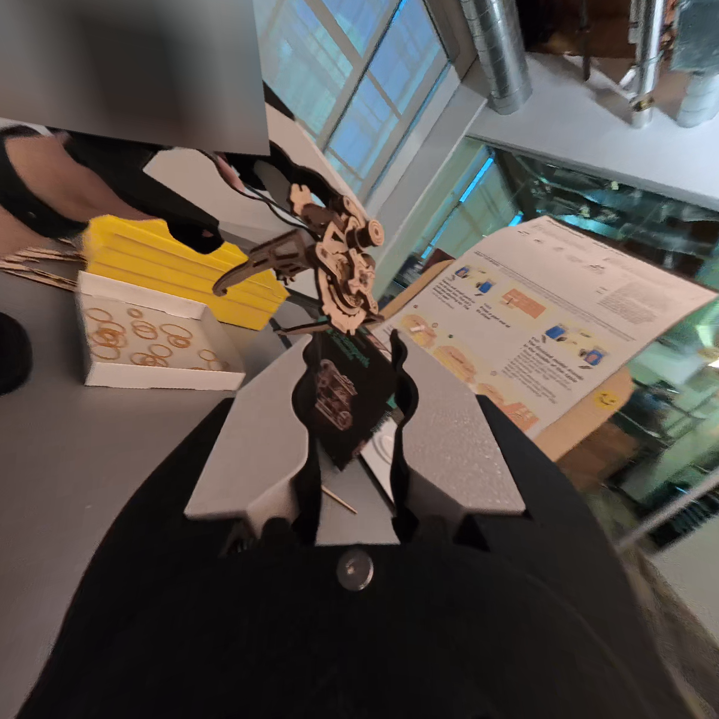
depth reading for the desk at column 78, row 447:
26 centimetres
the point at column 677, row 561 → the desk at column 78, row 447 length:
492 centimetres
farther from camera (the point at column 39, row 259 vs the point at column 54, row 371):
the point at column 39, row 259
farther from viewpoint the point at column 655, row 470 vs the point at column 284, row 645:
the point at column 655, row 470
